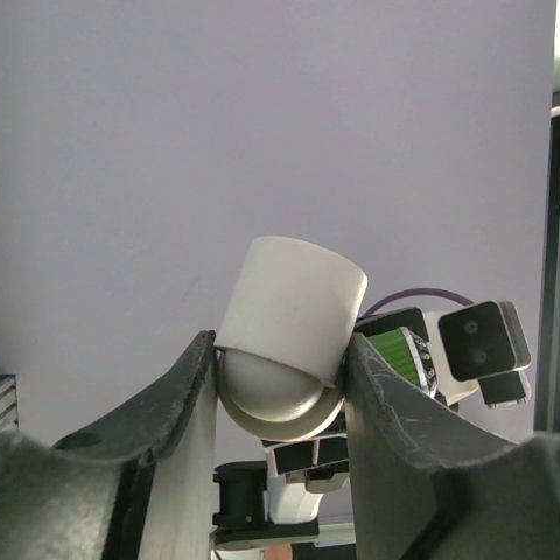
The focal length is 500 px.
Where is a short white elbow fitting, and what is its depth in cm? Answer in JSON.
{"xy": [282, 337], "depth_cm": 12.0}
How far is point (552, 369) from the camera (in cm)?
259.8
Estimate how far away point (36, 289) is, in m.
0.807
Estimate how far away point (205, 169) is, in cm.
82.1
